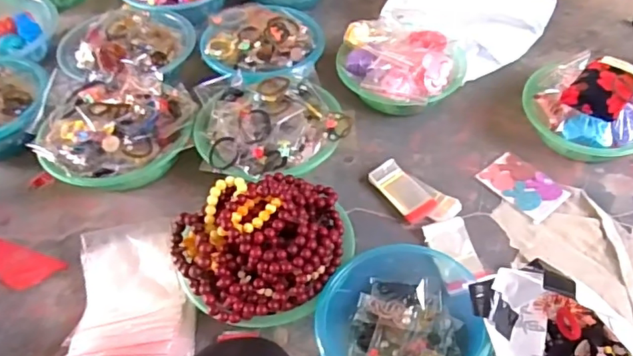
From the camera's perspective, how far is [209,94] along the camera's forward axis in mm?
972

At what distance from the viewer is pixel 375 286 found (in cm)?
74.9

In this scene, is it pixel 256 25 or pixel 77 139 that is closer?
pixel 77 139

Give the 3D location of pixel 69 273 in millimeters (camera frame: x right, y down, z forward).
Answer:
(-357, 145, 843)

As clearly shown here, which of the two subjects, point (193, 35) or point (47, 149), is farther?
point (193, 35)

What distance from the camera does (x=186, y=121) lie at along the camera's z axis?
37.38 inches

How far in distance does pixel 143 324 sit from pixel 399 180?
44.3 cm

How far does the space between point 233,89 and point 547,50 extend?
2.173 feet

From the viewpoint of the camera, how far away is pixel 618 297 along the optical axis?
0.721 m

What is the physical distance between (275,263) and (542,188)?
0.482 metres

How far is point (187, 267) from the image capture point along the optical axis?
728 millimetres

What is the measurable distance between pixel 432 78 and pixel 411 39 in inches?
4.52

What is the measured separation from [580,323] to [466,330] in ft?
0.533

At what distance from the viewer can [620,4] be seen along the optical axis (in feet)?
4.078

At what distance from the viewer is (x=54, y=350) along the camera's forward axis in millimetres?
782

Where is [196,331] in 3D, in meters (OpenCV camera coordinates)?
(-0.164, 0.216, 0.760)

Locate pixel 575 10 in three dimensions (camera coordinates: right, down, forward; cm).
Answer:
(62.0, -40.0, 124.3)

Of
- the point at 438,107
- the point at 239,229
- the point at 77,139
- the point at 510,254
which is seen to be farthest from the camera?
the point at 438,107

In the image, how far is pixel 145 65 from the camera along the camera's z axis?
39.12 inches

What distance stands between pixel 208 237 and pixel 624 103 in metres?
0.681

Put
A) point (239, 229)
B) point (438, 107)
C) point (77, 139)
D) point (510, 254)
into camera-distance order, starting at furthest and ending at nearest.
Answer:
point (438, 107) > point (77, 139) > point (510, 254) > point (239, 229)

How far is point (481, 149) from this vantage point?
95.3cm

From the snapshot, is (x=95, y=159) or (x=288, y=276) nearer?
(x=288, y=276)
